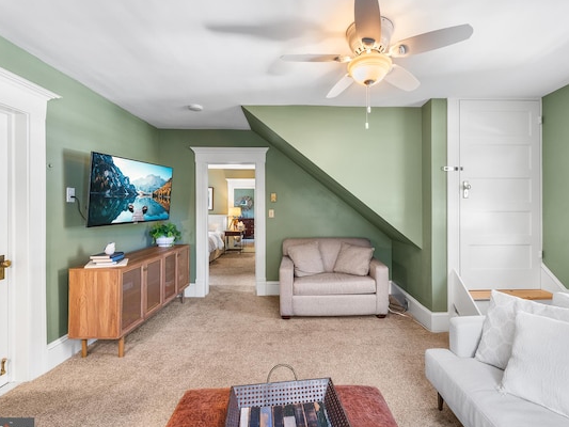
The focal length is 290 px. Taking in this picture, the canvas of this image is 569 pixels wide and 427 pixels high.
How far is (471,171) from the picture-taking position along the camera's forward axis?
2824mm

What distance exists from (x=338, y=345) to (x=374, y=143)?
2107 mm

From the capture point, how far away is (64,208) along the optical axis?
99.8 inches

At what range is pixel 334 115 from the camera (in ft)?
10.2

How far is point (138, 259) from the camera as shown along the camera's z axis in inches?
113

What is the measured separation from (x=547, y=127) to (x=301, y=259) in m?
2.95

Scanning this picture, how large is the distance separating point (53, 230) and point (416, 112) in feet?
11.8

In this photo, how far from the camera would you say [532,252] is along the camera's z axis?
279cm

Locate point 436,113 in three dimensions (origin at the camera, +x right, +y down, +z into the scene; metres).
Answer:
(1.57, -1.03, 2.85)

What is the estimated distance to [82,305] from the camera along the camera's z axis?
2.42 meters

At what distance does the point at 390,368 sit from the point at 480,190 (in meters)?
1.99

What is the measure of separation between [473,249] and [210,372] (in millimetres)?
2737

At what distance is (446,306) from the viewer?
9.39 feet

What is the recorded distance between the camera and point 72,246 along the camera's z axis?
8.57ft

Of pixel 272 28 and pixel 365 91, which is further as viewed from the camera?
pixel 365 91

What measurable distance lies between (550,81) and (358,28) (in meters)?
2.24

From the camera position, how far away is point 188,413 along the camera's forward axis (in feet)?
3.95

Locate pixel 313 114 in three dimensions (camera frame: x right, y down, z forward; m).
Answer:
(0.33, -1.07, 3.10)

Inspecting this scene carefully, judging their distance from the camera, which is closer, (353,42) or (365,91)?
(353,42)

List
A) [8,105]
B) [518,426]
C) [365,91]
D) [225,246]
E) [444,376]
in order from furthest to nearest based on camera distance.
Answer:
[225,246]
[365,91]
[8,105]
[444,376]
[518,426]

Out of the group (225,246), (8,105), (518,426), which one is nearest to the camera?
(518,426)

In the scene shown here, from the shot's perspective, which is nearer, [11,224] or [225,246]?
[11,224]

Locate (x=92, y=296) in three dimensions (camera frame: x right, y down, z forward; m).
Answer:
(-1.53, 0.67, 2.41)
